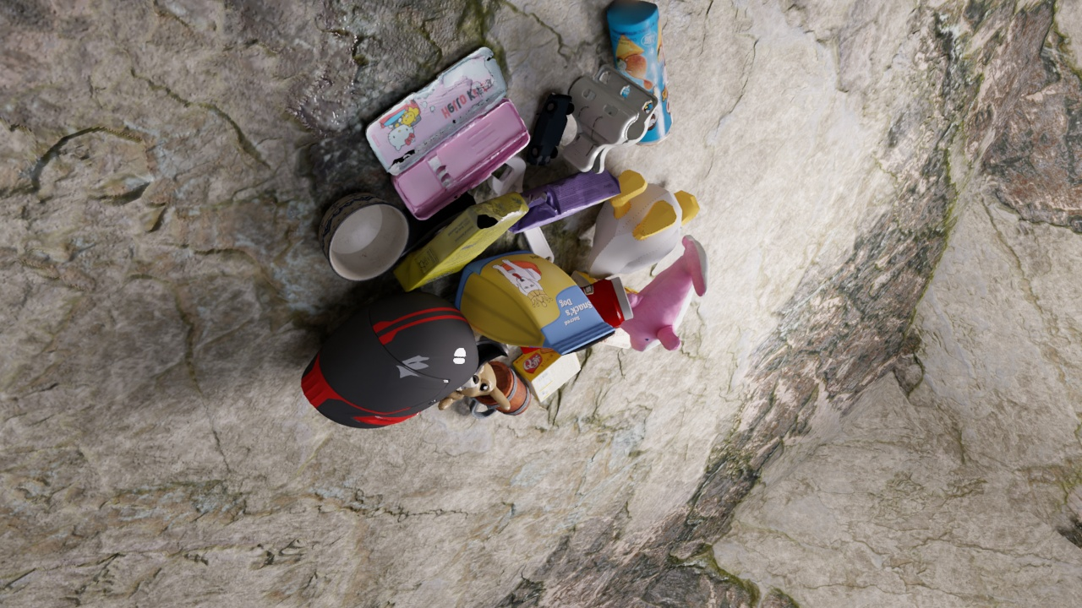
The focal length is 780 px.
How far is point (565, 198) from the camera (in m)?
1.138
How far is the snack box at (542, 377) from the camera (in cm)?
147.1
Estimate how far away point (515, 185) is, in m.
1.216
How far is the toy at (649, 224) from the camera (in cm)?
135.0
